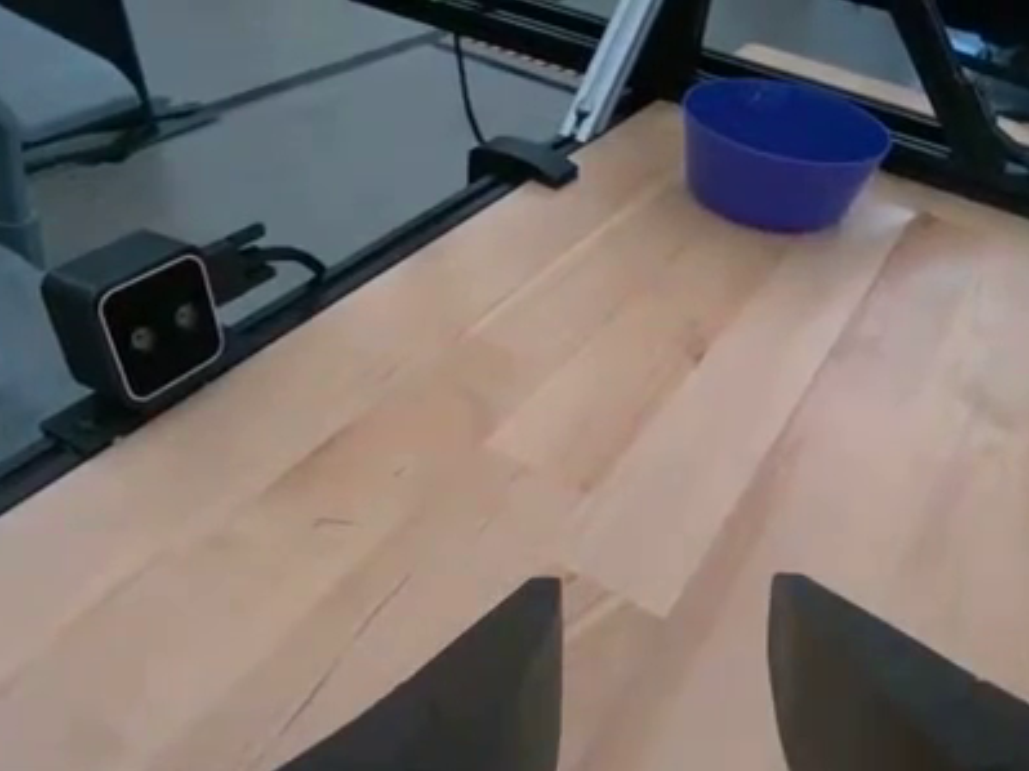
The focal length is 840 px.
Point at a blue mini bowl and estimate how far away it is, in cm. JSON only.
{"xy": [793, 179], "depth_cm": 44.6}
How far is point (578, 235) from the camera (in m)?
0.440
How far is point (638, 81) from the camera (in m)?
0.573
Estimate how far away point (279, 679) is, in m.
0.235
